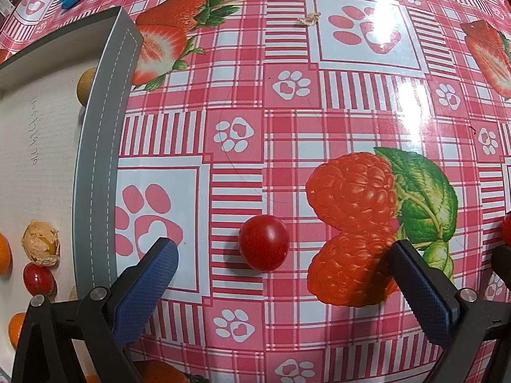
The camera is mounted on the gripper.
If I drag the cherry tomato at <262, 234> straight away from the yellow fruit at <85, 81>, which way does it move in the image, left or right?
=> right
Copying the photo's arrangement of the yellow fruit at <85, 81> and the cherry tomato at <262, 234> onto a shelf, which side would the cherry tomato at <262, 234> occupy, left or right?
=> right
